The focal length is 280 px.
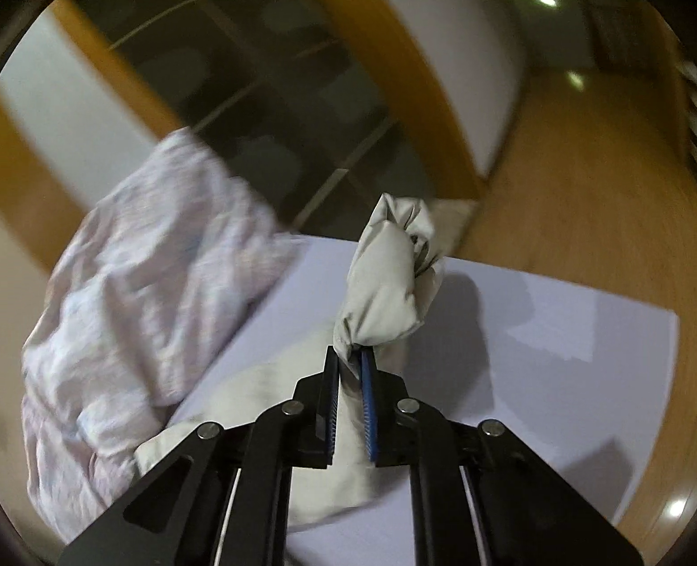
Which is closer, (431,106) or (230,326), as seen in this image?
(230,326)

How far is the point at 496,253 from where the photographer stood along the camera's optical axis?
1.215m

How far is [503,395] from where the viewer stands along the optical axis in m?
0.152

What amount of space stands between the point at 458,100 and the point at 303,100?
826mm

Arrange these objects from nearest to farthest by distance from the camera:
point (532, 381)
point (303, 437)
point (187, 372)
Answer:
point (303, 437)
point (532, 381)
point (187, 372)

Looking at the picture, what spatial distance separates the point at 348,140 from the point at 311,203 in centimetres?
34.8

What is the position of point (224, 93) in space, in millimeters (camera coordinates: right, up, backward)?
(-436, 668, -726)

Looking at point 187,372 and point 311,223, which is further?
point 311,223

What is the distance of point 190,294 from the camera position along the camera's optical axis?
389mm

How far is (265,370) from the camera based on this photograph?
271 mm

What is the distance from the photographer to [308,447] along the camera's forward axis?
0.067 meters

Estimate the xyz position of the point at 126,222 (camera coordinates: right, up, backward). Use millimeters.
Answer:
(-385, 105, -354)

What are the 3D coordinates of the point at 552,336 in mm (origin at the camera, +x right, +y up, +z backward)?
(144, -38, -153)

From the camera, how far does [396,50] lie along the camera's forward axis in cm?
85.2

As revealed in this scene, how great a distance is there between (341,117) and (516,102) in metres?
1.902

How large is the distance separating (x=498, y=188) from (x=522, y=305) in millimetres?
1601

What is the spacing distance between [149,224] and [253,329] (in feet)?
0.846

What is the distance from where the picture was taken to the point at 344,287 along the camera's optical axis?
32.5 centimetres

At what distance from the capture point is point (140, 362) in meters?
0.347

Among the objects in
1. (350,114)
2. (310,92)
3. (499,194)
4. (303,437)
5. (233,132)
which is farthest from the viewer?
(499,194)

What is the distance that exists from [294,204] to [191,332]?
0.759 m

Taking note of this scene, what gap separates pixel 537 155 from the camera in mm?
1397

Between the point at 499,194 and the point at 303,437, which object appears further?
the point at 499,194
